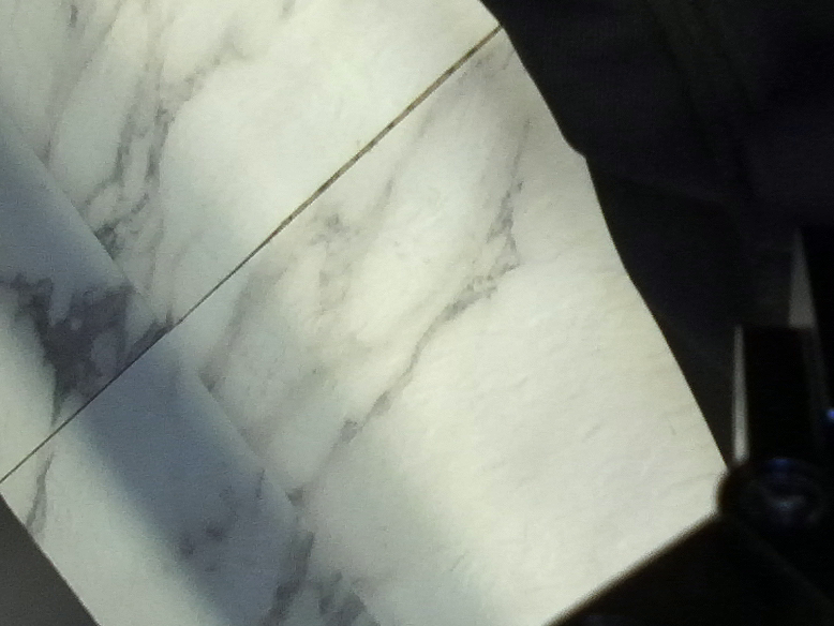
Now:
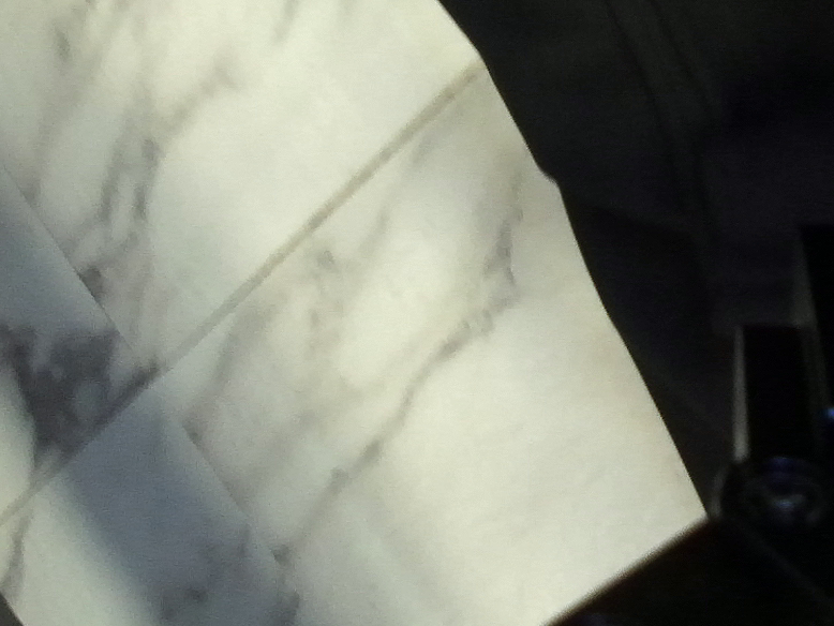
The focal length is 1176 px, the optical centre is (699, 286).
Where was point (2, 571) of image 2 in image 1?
[26, 509]
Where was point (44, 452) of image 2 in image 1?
[64, 398]
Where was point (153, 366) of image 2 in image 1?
[169, 319]
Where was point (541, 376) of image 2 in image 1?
[542, 336]
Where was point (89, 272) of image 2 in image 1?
[103, 230]
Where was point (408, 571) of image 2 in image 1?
[417, 514]
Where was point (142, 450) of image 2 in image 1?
[159, 399]
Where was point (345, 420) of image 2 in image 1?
[355, 374]
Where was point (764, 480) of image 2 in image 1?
on the gripper
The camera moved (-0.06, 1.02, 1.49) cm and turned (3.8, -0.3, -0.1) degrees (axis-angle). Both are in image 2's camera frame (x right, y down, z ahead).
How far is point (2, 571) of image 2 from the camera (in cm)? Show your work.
Same point in image 1: (26, 509)
Lens distortion: small
Corrected for the turn = (26, 509) rotated by (-3.8, 0.3, 0.1) degrees = (24, 589)
Parallax in x = 24 - 2 = 22 px
Pixels from centre = 24 - 699 = -675 px
Depth = (focal length * move right - pixels from centre * move ahead) / parallax = (1176 * (-0.06) - (-675) * 1.49) / 22 = (-70.56 - (-1005.75)) / 22 = 935.19 / 22 = 42.5 cm
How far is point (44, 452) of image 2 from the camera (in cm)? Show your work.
Same point in image 1: (64, 398)
Lens distortion: small
Corrected for the turn = (64, 398) rotated by (-3.8, 0.3, 0.1) degrees = (66, 476)
Parallax in y = 476 - 452 = 24 px
Pixels from centre = 476 - 286 = 190 px
Depth = (focal length * move down - pixels from centre * move ahead) / parallax = (1176 * 1.02 - 190 * 1.49) / 24 = (1199.52 - 283.1) / 24 = 916.42 / 24 = 38.2 cm
